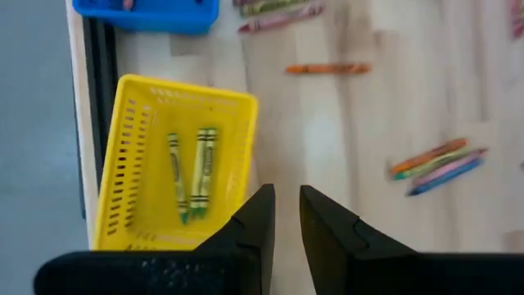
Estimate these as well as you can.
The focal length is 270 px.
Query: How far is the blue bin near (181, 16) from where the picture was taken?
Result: I'd say 21.6 cm.
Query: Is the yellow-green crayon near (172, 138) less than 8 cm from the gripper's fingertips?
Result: no
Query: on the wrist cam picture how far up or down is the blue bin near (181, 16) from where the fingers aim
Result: 8.4 cm up relative to the gripper axis.
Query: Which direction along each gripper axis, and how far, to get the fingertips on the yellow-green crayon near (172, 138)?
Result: In the gripper's frame, the offset from the fingertips to the yellow-green crayon near (172, 138) is 10.0 cm left, 2.2 cm down and 14.9 cm forward.
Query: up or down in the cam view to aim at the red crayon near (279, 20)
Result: Shift up, then it points at the red crayon near (279, 20).
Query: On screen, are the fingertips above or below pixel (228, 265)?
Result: In the 2D image, the fingertips are above pixel (228, 265).
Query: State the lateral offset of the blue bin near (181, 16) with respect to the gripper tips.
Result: For the blue bin near (181, 16): 7.9 cm left.
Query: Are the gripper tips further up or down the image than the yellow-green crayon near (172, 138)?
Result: In the image, the gripper tips appear further down.
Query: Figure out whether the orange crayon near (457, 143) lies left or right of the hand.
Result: Pretty sure it's right.
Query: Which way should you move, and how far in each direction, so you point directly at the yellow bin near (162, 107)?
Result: 11.1 cm left and 0.6 cm up to line up with the yellow bin near (162, 107).
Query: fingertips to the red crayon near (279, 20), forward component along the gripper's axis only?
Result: Around 21.0 cm forward.
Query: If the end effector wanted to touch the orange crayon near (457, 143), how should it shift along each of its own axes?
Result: In the end effector's own frame, reaching the orange crayon near (457, 143) takes a move of 20.5 cm right, 3.8 cm down and 18.3 cm forward.
